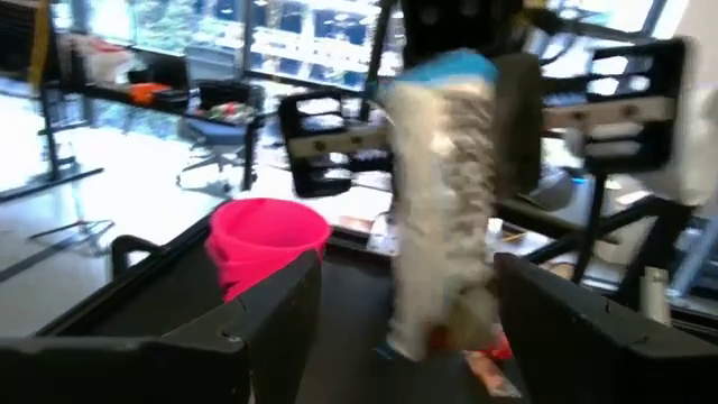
Prompt: Please identify which of pixel [514, 380] and pixel [664, 250] is nearest the camera.
Response: pixel [514, 380]

Prompt: Please identify which of pixel [221, 30] and pixel [687, 53] is nearest the camera.
Response: pixel [687, 53]

Prompt: Please identify which of pixel [100, 158] and pixel [118, 221] is nearest the camera.
Response: pixel [118, 221]

Prompt: Measure how far pixel [687, 53] and pixel [664, 250] are from each other.
Response: 52.8 cm

Prompt: Quick one: depth of pixel [693, 141]?
Response: 38.3 cm

